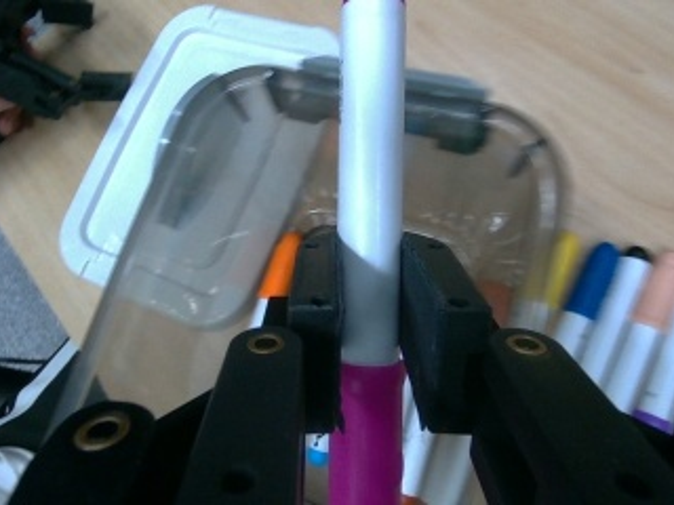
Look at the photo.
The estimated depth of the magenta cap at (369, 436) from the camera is 3.8 in.
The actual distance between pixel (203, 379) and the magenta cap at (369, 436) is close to 9.3 in.
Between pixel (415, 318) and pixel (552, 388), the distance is 1.2 in.
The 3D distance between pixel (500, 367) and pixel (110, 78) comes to 15.0 in.
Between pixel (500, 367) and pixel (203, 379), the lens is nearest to pixel (500, 367).
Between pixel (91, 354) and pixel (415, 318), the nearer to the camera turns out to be pixel (415, 318).
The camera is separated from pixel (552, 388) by 2.5 in.
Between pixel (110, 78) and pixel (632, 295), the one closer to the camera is pixel (632, 295).
